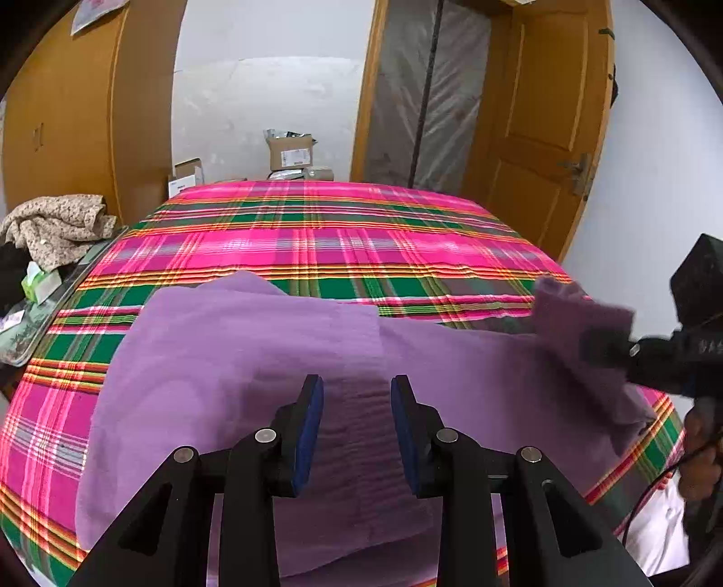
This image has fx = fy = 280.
range the spot at (279, 251) to the spot at (369, 272) (m) = 0.114
more remote of the spot at (387, 108) and the spot at (277, 234) = spot at (387, 108)
measured depth of the spot at (180, 404) (m) = 0.126
